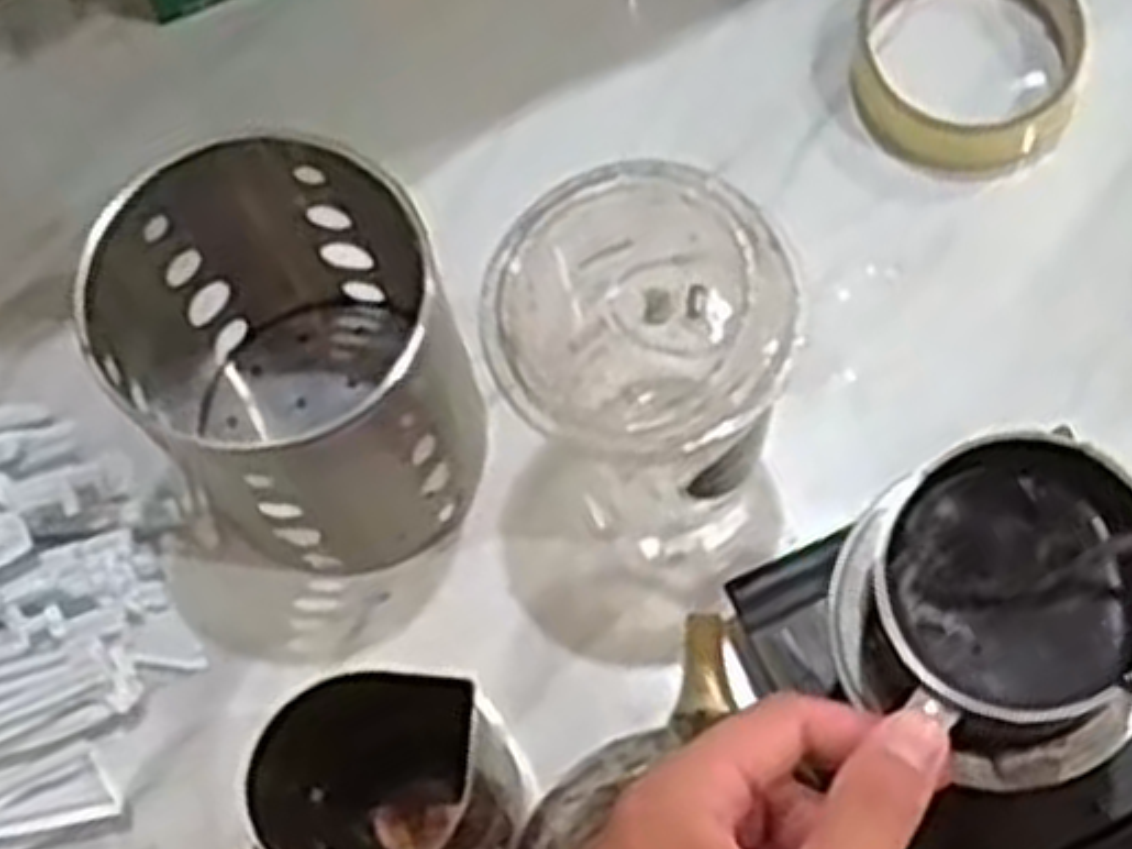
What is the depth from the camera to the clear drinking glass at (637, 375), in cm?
55.7
